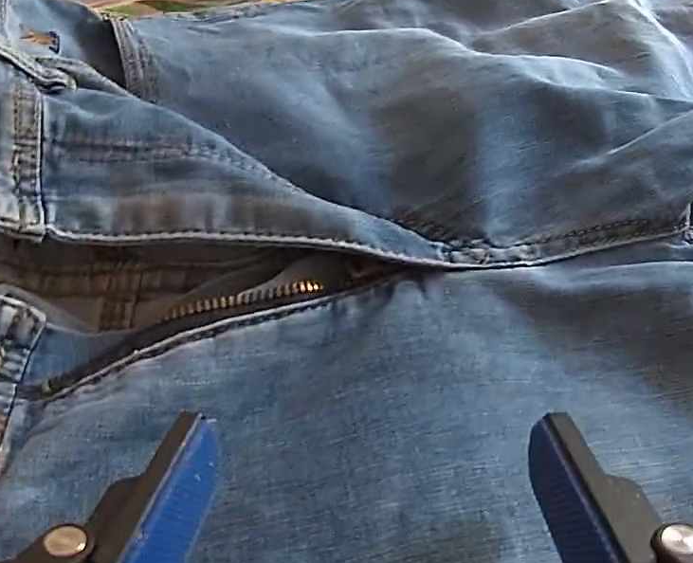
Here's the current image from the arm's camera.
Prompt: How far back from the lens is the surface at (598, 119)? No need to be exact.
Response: 21 centimeters

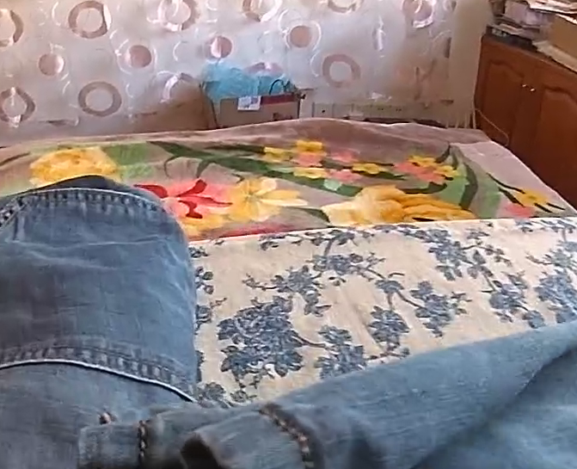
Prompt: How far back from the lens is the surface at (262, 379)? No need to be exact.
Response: 27 centimeters

